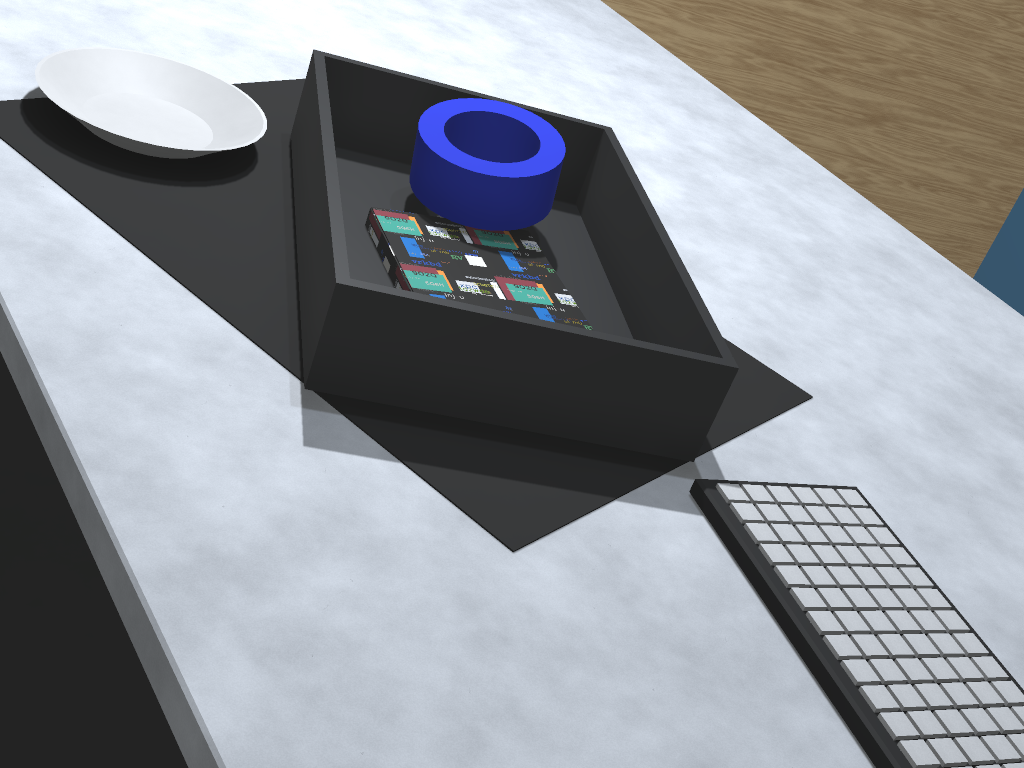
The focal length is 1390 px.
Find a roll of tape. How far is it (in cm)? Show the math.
Position in the image: (483, 182)
Opposite edges: (414, 150), (558, 178)
Size in pixels = sqrt((558 - 414)^2 + (178 - 150)^2) = 147 px
Actual size ≈ 11.2 cm
Depth = focal length * actual size / size in pixels = 1390 * 11.2 / 147 = 105.9 cm
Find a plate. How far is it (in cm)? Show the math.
Position in the image: (150, 102)
Opposite edges: (35, 74), (263, 134)
Size in pixels = sqrt((263 - 35)^2 + (134 - 74)^2) = 236 px
Actual size ≈ 17.0 cm
Depth = focal length * actual size / size in pixels = 1390 * 17.0 / 236 = 100.1 cm
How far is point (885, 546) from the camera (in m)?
0.870
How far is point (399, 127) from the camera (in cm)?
114.4
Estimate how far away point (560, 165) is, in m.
1.061
